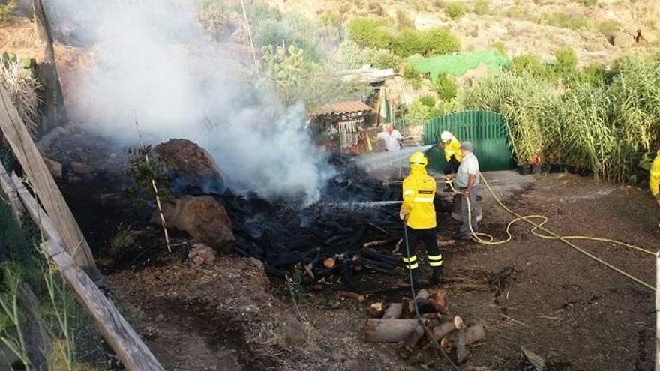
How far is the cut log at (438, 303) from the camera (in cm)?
520.5
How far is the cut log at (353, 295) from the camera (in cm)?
585.2
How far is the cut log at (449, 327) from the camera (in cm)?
461.7
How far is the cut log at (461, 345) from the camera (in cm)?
444.5
